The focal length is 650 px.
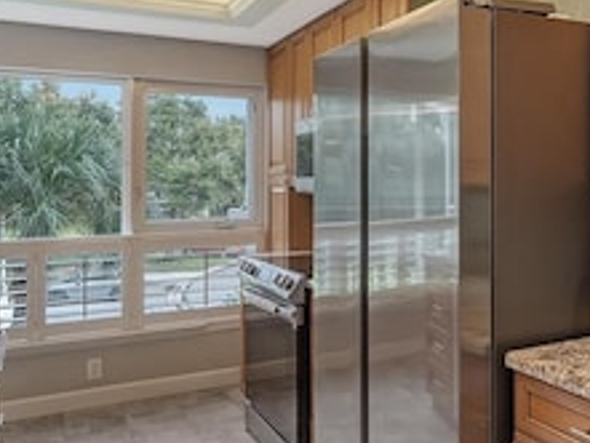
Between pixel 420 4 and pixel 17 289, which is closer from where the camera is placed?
pixel 420 4

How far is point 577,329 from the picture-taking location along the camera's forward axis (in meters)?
1.69

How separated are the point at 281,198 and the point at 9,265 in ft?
5.24

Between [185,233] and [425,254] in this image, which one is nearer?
[425,254]

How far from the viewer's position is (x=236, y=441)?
3.44m

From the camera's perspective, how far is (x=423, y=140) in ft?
5.71

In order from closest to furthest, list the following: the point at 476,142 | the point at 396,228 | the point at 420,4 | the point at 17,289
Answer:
the point at 476,142
the point at 396,228
the point at 420,4
the point at 17,289

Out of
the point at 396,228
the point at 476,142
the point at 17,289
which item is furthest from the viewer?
the point at 17,289

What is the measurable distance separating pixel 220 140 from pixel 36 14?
131 cm

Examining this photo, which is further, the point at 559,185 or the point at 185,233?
the point at 185,233

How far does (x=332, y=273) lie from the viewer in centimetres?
227

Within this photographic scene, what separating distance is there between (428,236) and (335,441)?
3.10ft

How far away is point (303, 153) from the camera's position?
11.1 ft

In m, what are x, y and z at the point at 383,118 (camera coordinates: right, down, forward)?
(0.28, -0.32, 1.92)

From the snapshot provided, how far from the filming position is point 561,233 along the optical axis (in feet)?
5.44

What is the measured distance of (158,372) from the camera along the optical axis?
13.9 ft

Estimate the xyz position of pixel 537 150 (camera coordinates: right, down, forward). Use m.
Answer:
(0.64, -0.19, 1.61)

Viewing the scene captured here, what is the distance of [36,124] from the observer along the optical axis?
4.02m

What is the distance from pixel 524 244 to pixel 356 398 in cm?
83

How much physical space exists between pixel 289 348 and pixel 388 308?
1.06m

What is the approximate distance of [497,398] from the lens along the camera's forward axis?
1.64 metres

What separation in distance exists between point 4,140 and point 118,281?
1060 millimetres

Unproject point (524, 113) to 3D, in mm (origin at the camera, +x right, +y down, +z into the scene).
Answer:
(598, -280, 1589)
